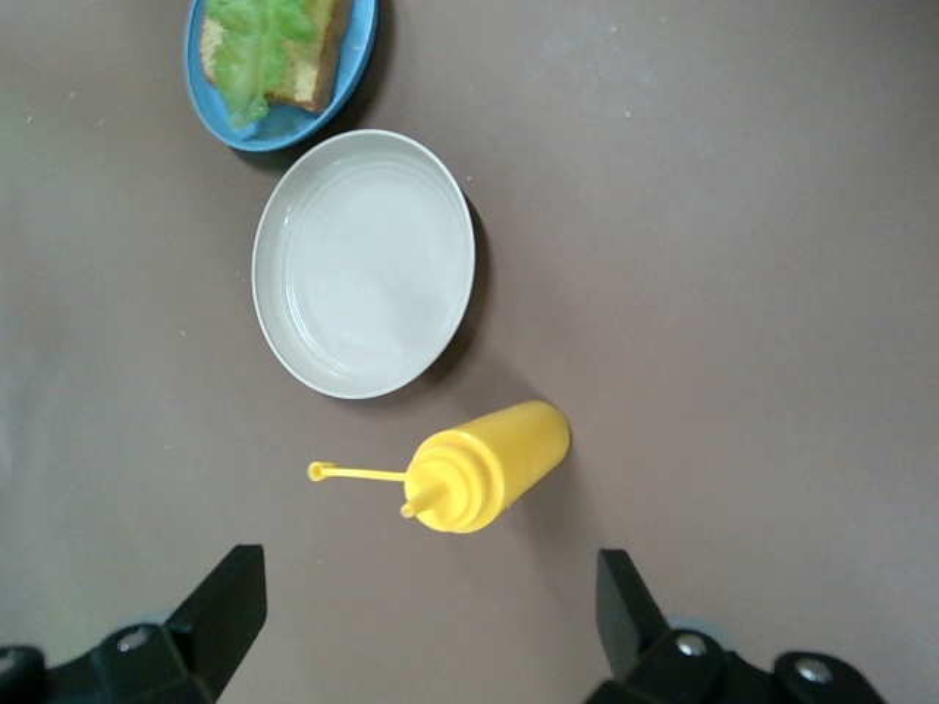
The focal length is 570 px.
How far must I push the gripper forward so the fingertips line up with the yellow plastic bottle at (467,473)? about 8 centimetres
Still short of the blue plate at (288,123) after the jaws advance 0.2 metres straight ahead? yes
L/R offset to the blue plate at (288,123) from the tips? left 14 centimetres
